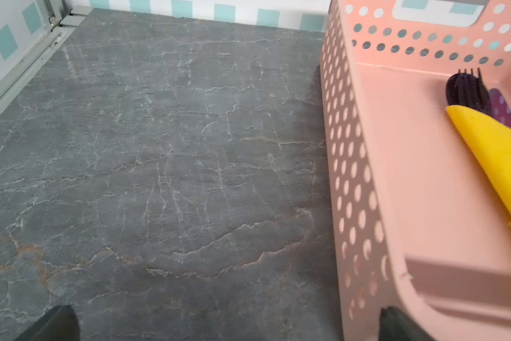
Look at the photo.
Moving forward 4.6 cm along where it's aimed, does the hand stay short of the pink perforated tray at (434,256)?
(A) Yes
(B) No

A

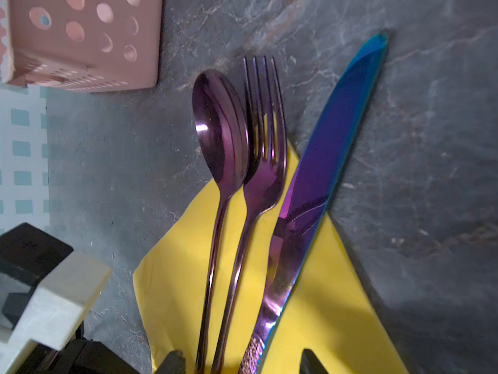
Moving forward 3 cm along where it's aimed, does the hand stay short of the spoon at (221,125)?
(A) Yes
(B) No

A

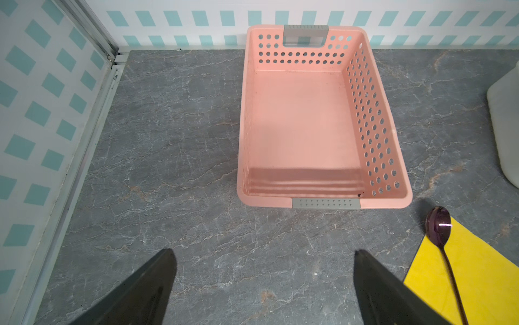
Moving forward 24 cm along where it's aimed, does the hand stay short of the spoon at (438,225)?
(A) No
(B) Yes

A

